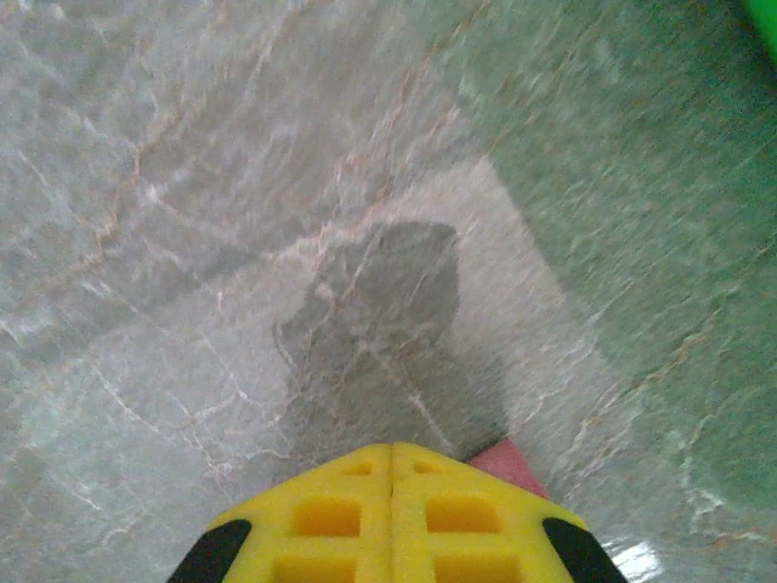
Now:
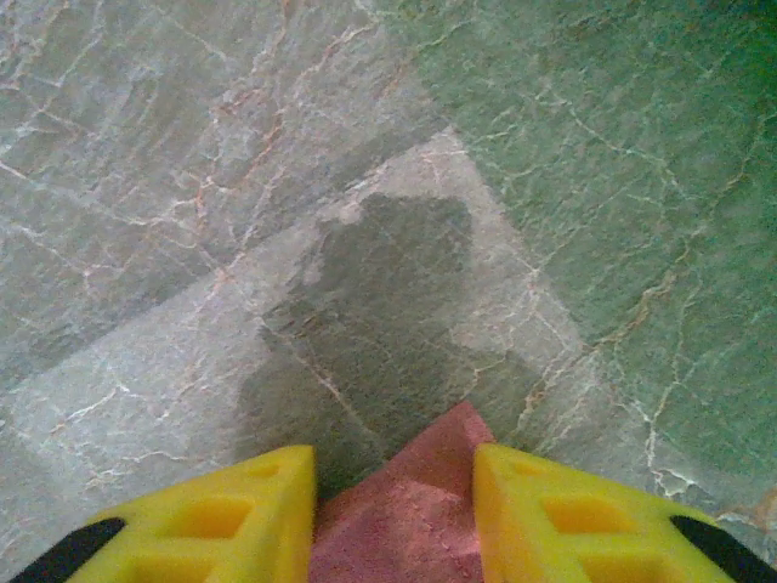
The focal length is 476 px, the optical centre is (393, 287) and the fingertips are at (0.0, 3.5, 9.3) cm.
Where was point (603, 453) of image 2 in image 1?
[646, 473]
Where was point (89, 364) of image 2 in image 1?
[214, 372]
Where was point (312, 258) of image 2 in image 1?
[411, 294]
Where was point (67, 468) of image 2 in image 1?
[188, 459]
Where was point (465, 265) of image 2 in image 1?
[538, 307]
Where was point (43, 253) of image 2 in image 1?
[185, 276]
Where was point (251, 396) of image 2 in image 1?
[351, 407]
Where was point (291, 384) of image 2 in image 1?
[386, 399]
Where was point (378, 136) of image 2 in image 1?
[473, 195]
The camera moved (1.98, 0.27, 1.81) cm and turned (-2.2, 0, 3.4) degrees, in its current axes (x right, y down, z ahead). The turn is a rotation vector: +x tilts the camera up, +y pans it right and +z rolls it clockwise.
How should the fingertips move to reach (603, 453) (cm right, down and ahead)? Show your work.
Match in image 1: (646, 473)
Lens distortion: small
Without the rotation = (646, 473) rotated by (2.2, 0, -3.4) degrees = (652, 437)
Disparity in x = 652 - 603 = 49 px
Pixels from centre = 652 - 393 = 259 px
Depth = (focal length · move right - pixels from centre · move ahead) / disparity = (476 · 1.98 - 259 · 1.81) / 49 = (942.48 - 468.79) / 49 = 473.69 / 49 = 9.7 cm
Right of the camera = (x - centre x) · depth / focal length = (603 - 393) · 9.7 / 476 = 4.3 cm
Down from the camera = (y - centre y) · depth / focal length = (453 - 287) · 9.7 / 476 = 3.4 cm
From the fingertips = (right, down, depth) - fingertips = (4.3, 3.4, 9.7) - (0.0, 3.5, 9.3) = (4.3, -0.1, 0.4) cm
Between the fingers? maybe
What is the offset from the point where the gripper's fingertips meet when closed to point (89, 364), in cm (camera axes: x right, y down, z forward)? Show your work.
Match in image 1: (214, 372)
Lens distortion: small
Without the rotation = (214, 372) rotated by (2.2, 0, -3.4) degrees = (220, 364)
Disparity in x = 220 - 89 = 131 px
Pixels from centre = 220 - 393 = -173 px
Depth = (focal length · move right - pixels from centre · move ahead) / disparity = (476 · 1.98 - (-173) · 1.81) / 131 = (942.48 - (-313.13)) / 131 = 1255.61 / 131 = 9.6 cm
Right of the camera = (x - centre x) · depth / focal length = (89 - 393) · 9.6 / 476 = -6.1 cm
Down from the camera = (y - centre y) · depth / focal length = (364 - 287) · 9.6 / 476 = 1.6 cm
From the fingertips = (right, down, depth) - fingertips = (-6.1, 1.6, 9.6) - (0.0, 3.5, 9.3) = (-6.1, -1.9, 0.3) cm
Between the fingers? no
